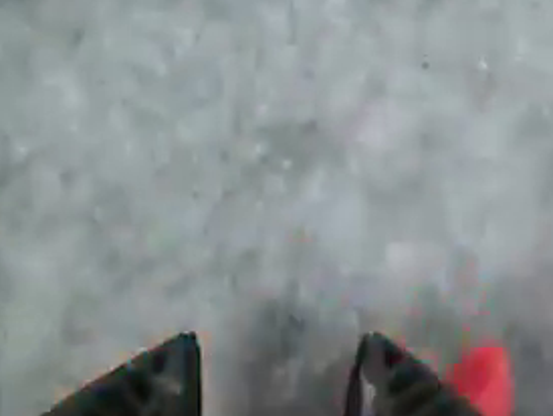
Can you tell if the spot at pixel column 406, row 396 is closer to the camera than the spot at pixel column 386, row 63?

Yes

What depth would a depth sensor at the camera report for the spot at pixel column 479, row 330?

5.6 inches

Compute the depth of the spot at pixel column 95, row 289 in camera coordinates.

5.3 inches

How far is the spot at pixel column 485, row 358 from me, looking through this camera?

5.4 inches

